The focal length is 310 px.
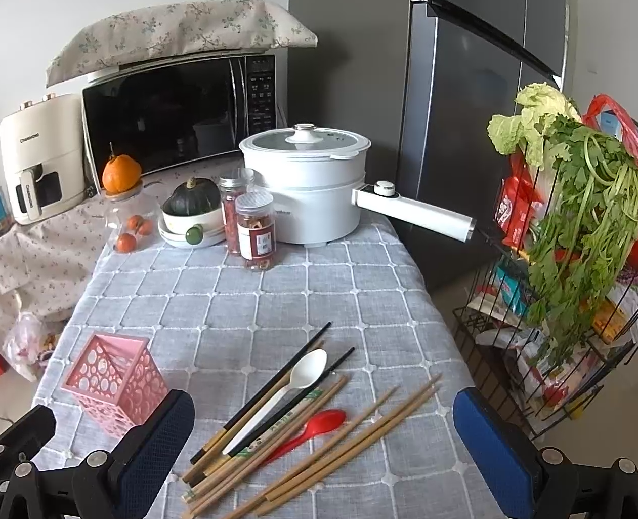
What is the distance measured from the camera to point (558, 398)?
1.015 ft

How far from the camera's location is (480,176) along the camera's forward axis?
756mm

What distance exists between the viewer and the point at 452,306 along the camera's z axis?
2.833 ft

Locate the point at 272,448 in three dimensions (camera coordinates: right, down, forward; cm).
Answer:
(-4.5, 17.6, 25.2)

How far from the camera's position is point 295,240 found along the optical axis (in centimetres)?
54.1

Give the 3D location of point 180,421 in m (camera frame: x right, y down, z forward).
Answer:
(-0.047, 0.052, 0.087)

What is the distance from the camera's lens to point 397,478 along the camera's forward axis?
8.86 inches

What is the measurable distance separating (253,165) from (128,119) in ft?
1.075

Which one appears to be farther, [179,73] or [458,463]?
[179,73]

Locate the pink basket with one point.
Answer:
(113, 384)

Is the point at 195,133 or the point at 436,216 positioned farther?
the point at 195,133

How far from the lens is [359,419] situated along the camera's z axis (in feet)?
0.924

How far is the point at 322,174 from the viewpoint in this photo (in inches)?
18.58

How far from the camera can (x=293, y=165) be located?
46.0 cm

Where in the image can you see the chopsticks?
(355, 444)

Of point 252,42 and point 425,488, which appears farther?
point 252,42

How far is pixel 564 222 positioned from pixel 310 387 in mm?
313

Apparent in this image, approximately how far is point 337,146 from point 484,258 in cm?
79.2

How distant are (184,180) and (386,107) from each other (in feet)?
1.615
